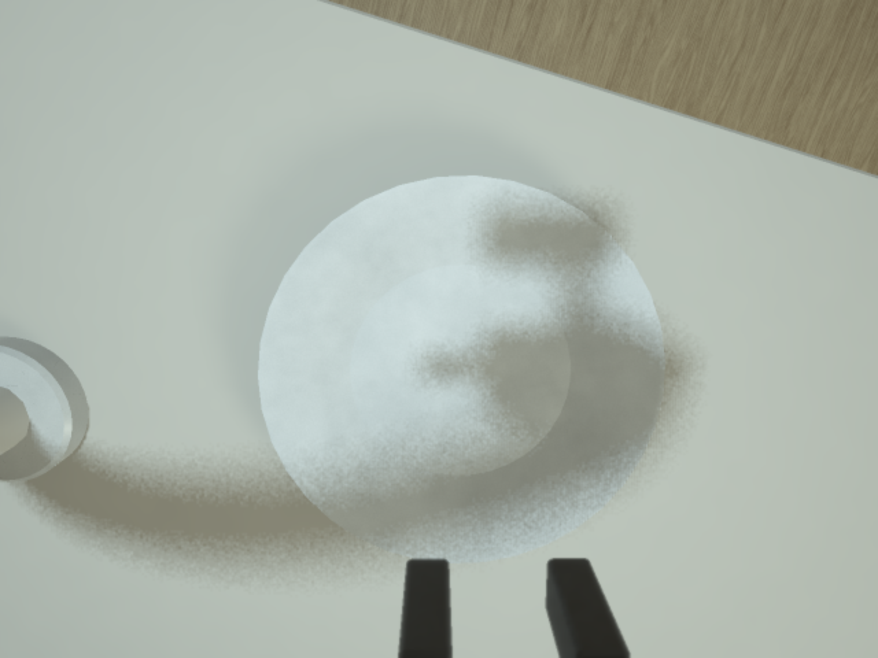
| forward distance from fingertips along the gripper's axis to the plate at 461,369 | 0.260 meters |
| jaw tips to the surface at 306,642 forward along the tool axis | 0.271 meters |
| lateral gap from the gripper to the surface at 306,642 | 0.103 meters to the left |
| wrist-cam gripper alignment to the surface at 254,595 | 0.137 meters to the left / 0.200 meters down |
